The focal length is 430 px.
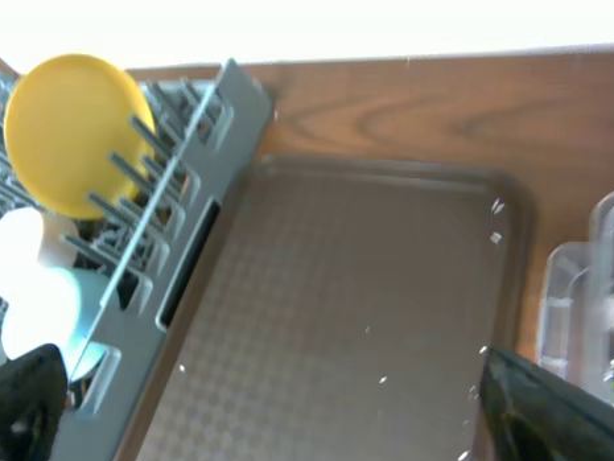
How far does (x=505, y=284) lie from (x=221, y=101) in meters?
0.33

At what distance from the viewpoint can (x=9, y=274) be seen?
430mm

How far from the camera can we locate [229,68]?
46.2 cm

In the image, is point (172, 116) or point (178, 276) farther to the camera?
point (172, 116)

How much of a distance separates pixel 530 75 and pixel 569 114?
60 millimetres

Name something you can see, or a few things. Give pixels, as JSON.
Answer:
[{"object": "clear tub", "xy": [569, 295]}]

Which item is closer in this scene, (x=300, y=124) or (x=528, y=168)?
(x=528, y=168)

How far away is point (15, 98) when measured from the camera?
416 mm

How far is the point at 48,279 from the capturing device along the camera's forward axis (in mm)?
402

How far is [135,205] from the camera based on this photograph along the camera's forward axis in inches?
18.34

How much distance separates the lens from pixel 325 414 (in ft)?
1.17

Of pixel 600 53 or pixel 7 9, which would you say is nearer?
pixel 600 53

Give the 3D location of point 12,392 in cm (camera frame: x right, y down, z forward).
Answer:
(-5.4, 3.0, 7.4)

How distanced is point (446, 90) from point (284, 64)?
22.3cm

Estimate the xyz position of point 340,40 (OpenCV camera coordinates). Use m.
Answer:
(0.039, -0.232, 0.523)

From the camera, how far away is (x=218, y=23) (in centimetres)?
55.8

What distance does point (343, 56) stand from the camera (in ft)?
1.78

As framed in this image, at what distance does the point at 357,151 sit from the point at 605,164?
0.22 metres
